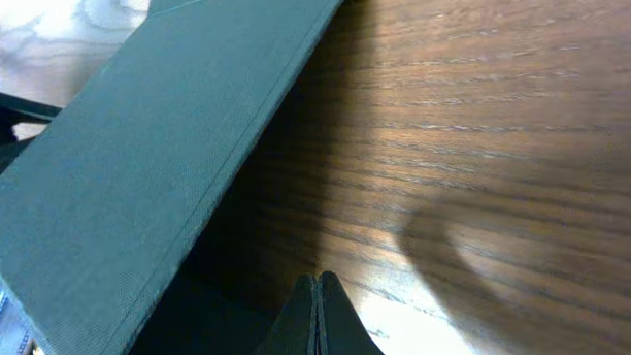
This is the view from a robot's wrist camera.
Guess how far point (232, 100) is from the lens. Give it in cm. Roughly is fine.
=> 12
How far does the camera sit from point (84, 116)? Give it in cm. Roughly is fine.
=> 20
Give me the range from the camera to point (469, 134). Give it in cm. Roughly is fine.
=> 11
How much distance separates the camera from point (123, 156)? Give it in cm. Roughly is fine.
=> 14
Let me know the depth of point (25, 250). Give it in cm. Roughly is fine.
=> 13
